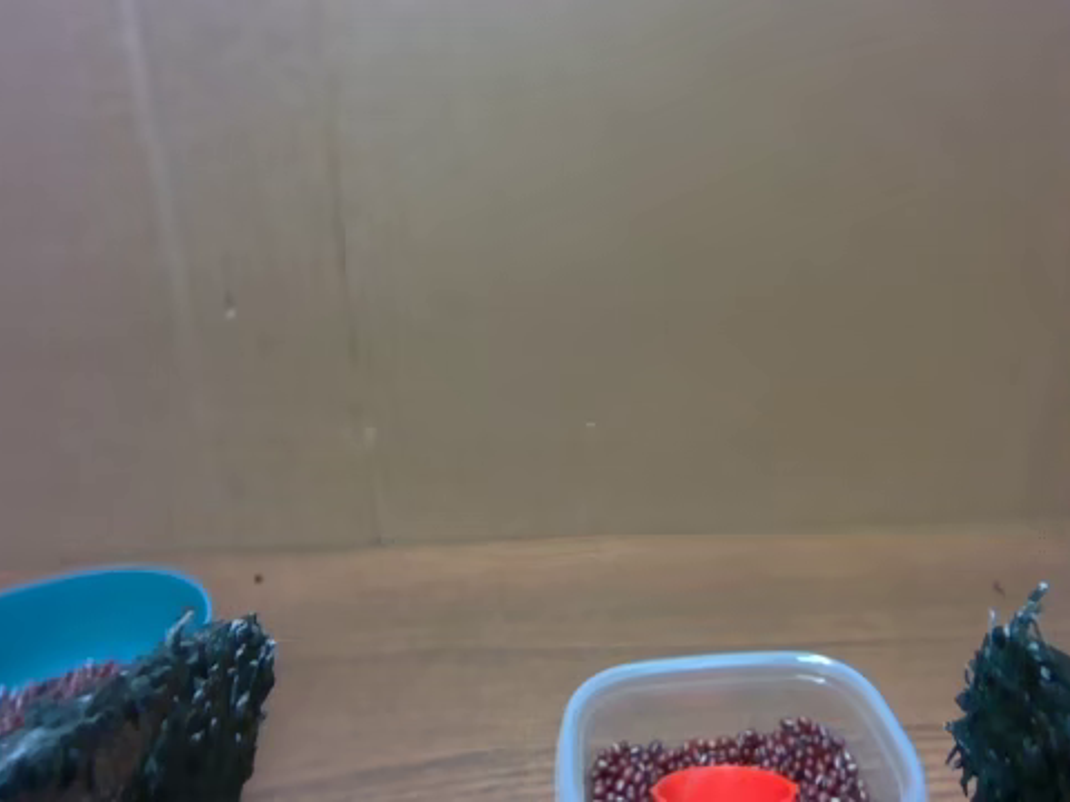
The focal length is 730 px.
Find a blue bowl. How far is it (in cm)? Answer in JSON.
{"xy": [99, 613], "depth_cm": 42.1}
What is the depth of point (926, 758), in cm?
40.8
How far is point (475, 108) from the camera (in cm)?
54.4
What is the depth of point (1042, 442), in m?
0.656
